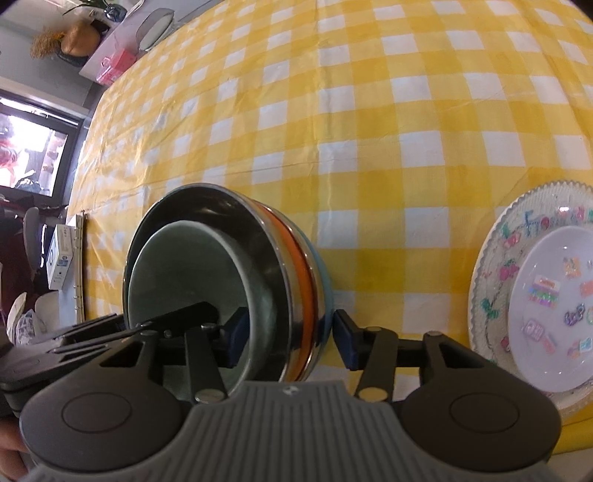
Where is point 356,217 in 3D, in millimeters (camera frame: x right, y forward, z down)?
(45, 192, -23)

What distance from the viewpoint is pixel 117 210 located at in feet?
1.172

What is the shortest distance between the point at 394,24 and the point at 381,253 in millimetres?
223

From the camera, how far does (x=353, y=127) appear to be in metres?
0.199

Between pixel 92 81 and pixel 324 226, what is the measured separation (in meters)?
2.965

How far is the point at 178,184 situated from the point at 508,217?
30.8cm

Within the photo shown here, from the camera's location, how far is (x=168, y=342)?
8.5cm

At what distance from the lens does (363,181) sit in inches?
7.56

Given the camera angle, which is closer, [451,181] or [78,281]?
[451,181]

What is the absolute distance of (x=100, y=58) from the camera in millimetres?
1419

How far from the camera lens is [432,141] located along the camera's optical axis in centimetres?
17.0

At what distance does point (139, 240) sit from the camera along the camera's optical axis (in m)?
0.134

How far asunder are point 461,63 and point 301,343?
0.241 meters

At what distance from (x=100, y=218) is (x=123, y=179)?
9.0 centimetres

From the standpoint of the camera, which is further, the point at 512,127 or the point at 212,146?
the point at 212,146

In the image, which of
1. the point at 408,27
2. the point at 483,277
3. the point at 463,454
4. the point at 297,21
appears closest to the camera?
the point at 463,454

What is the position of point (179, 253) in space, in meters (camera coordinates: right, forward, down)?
(-0.057, 0.132, 0.002)

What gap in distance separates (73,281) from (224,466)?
0.520 m

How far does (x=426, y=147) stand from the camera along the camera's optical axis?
0.563ft

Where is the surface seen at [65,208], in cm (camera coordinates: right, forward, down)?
(-171.3, 155.9, -31.2)

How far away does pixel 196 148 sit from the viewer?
28.2cm

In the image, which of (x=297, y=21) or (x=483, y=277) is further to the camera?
(x=297, y=21)

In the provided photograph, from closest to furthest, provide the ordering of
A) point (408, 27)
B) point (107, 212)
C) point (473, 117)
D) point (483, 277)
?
1. point (483, 277)
2. point (473, 117)
3. point (408, 27)
4. point (107, 212)
